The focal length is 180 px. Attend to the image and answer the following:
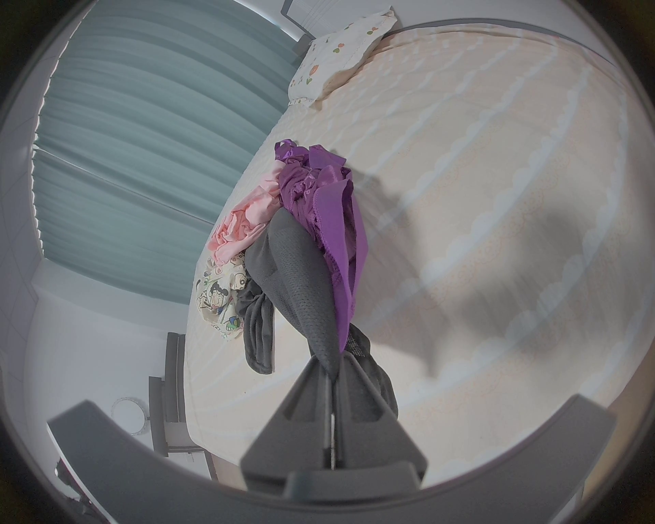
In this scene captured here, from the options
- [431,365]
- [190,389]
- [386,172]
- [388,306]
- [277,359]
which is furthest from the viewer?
[190,389]

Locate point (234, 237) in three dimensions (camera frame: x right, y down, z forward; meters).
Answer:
(-0.173, -0.046, 0.306)

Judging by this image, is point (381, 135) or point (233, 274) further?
point (233, 274)

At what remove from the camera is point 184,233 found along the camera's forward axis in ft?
5.034

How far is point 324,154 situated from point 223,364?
21.31 inches

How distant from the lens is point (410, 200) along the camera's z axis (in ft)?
0.555

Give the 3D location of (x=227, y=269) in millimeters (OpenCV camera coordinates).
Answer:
(-185, 13, 303)

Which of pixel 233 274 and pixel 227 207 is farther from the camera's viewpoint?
pixel 227 207

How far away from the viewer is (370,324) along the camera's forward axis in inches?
6.41

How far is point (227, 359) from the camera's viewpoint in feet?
1.252

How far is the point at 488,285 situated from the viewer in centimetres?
10.2

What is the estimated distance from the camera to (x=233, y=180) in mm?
1374

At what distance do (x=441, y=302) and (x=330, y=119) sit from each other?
45.7cm

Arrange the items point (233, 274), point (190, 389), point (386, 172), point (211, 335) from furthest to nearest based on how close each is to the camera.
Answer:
point (190, 389), point (211, 335), point (233, 274), point (386, 172)

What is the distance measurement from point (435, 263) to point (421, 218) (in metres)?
0.047

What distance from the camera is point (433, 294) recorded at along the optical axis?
131mm

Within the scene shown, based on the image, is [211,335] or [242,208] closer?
[242,208]

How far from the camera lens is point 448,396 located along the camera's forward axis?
0.096 meters

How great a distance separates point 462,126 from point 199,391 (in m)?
1.056

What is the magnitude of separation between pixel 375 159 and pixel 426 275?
0.574 feet

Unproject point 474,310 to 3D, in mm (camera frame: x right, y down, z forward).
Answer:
(109, 36, 105)

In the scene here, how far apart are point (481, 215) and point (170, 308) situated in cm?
322.4

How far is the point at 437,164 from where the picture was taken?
15.5 cm
